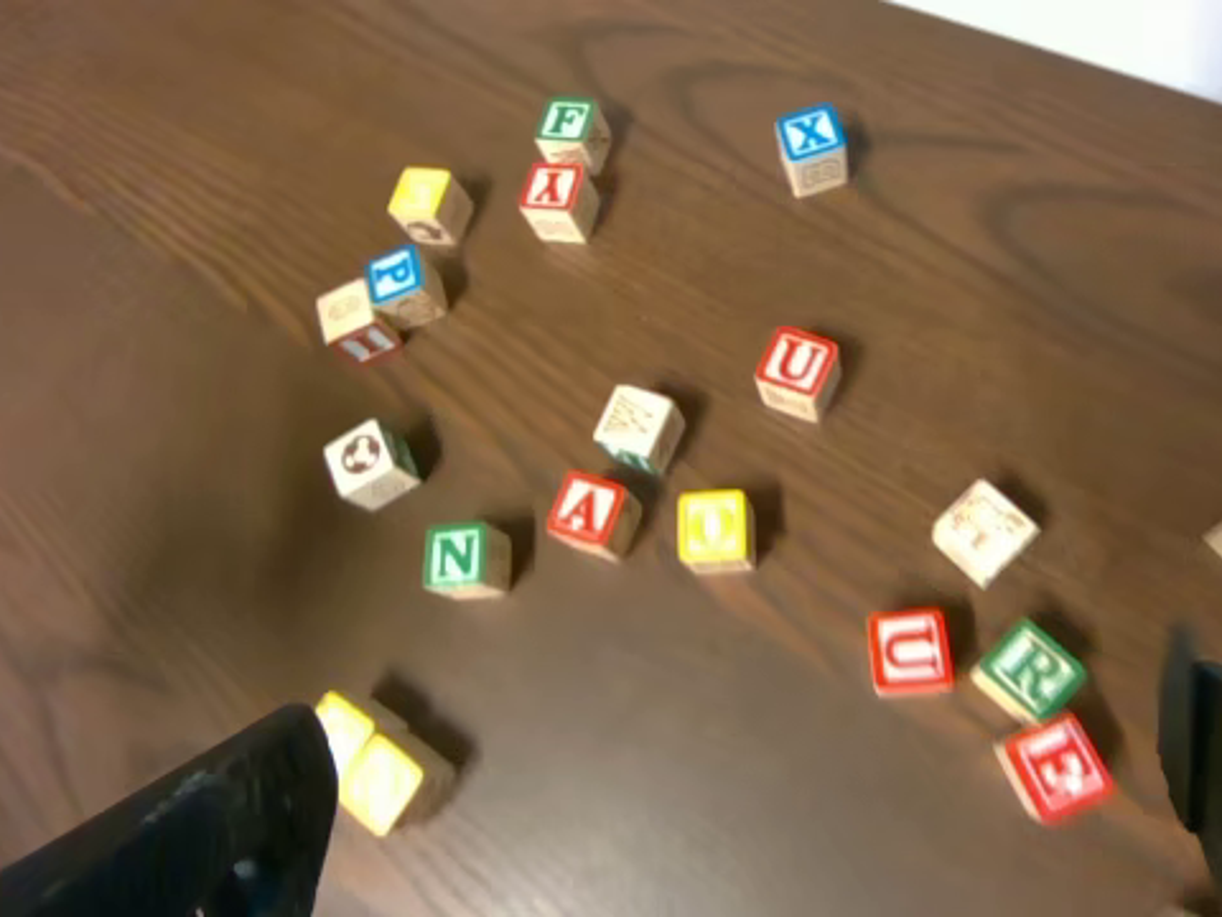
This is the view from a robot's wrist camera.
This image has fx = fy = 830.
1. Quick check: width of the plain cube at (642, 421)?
0.036 meters
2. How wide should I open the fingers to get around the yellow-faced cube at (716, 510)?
0.032 meters
